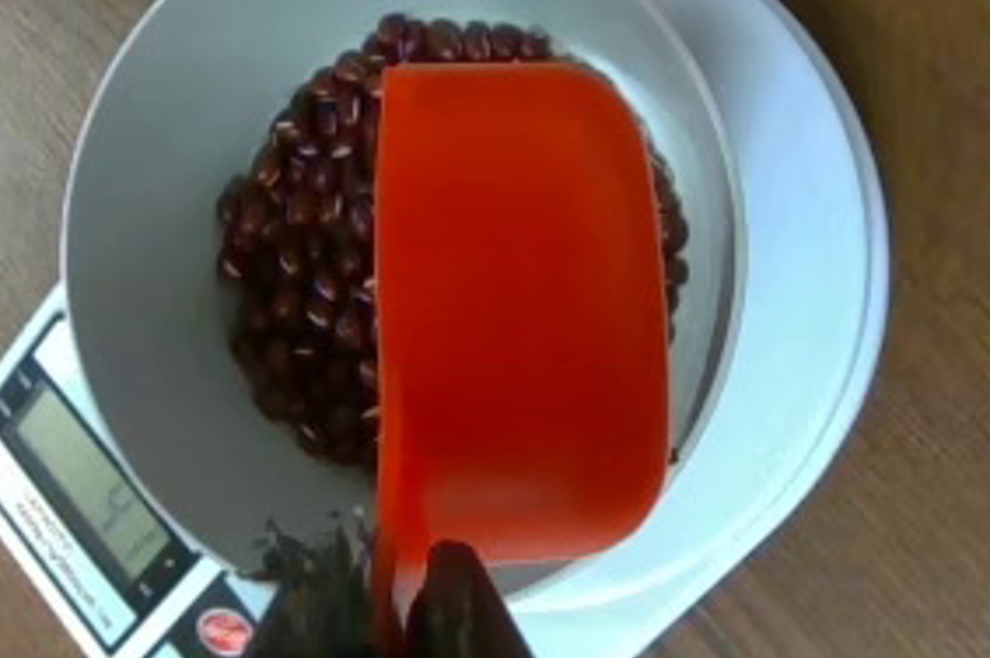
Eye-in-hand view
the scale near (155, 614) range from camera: 27.4 cm.
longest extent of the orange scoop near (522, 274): 5.1 cm.
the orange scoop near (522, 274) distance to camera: 10.8 cm.
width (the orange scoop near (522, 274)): 2.8 cm.
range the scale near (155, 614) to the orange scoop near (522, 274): 20.4 cm.
